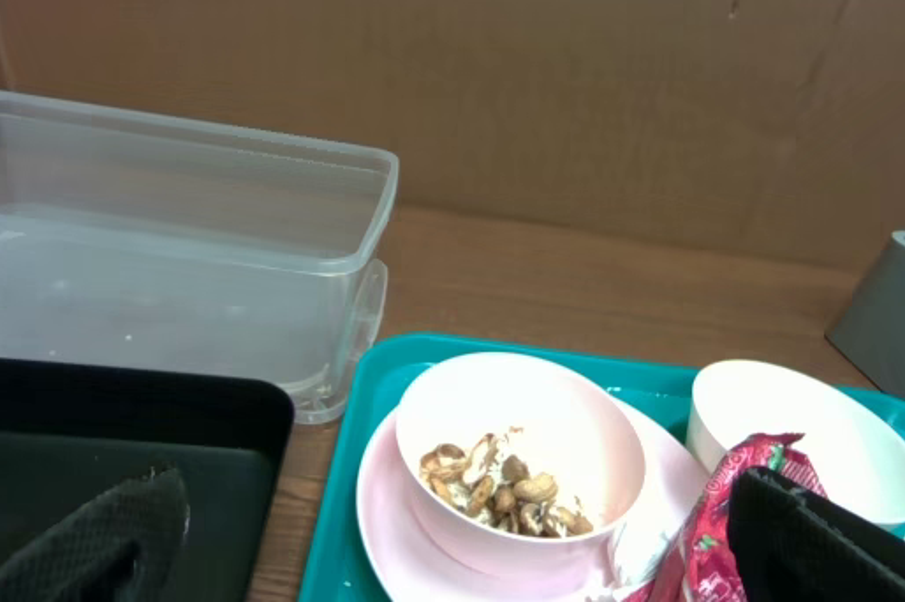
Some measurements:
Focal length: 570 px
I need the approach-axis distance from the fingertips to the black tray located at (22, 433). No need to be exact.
Around 15 cm to go.
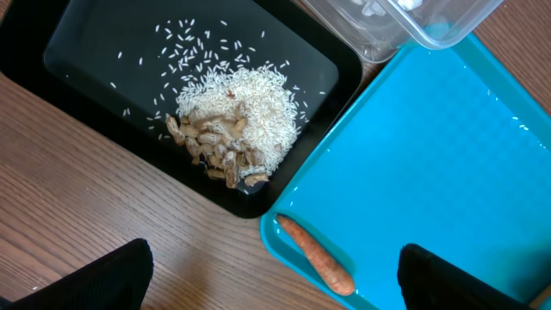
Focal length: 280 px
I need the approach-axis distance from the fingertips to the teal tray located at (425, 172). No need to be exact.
Around 20 cm to go.
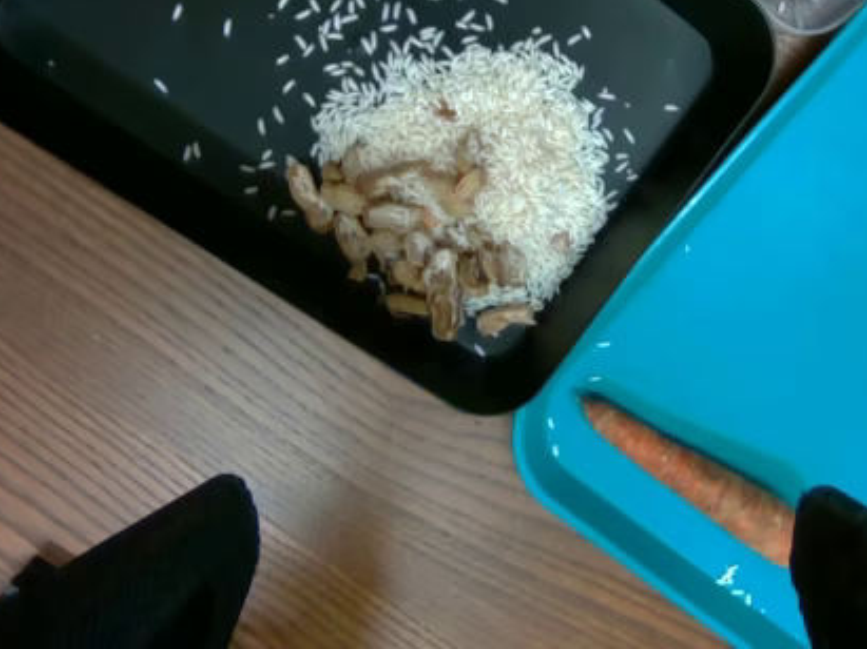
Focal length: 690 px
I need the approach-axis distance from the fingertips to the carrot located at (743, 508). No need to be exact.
Around 15 cm to go.
